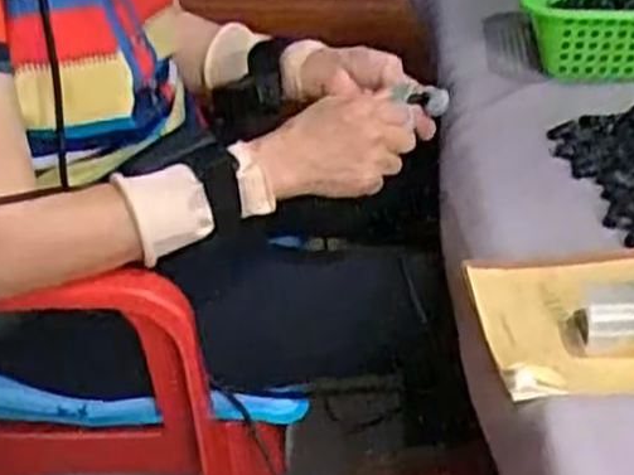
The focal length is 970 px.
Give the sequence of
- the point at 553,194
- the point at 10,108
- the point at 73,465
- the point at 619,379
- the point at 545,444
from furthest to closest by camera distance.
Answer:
the point at 73,465, the point at 553,194, the point at 10,108, the point at 619,379, the point at 545,444

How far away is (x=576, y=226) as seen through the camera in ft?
2.400

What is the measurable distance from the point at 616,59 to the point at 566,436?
54.3 centimetres

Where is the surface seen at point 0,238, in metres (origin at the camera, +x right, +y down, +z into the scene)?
(-0.210, 0.001, 0.667)

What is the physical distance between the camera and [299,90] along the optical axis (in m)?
0.899

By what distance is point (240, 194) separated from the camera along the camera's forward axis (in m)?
0.740

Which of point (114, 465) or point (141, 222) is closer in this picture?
point (141, 222)

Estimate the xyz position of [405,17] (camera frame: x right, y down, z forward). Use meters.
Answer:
(0.176, -0.438, 1.918)

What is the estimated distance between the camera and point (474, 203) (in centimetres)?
79.4

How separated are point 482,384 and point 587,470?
3.50 inches

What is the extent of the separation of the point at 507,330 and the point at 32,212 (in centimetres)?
32.0

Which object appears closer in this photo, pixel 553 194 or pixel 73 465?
pixel 553 194

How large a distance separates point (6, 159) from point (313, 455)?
371 mm

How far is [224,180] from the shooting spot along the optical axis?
29.21 inches

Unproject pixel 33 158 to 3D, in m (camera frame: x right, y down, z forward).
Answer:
(-0.214, -0.060, 0.753)

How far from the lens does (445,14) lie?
1.150 metres

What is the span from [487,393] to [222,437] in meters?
0.341

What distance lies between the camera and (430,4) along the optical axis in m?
1.207

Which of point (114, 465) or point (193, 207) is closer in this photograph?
point (193, 207)

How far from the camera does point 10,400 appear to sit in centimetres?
85.8

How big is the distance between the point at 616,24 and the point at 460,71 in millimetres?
164

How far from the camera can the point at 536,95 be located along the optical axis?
933mm

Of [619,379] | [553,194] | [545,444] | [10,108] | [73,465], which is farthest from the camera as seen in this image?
[73,465]
